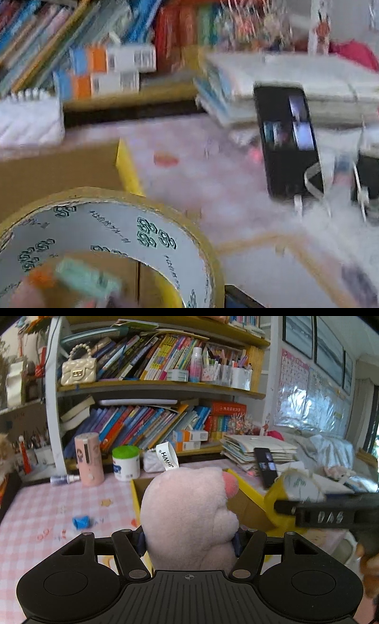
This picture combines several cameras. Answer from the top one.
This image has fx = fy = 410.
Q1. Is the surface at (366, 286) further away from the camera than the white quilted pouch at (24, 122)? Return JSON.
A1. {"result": false}

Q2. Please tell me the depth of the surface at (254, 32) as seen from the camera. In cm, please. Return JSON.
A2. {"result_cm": 76.6}

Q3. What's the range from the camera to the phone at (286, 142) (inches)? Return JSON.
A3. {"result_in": 20.8}

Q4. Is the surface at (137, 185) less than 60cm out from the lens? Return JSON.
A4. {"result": true}

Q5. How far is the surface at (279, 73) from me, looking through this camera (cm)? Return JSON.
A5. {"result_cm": 60.2}

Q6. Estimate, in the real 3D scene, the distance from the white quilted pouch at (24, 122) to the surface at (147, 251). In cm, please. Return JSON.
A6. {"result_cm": 49.3}

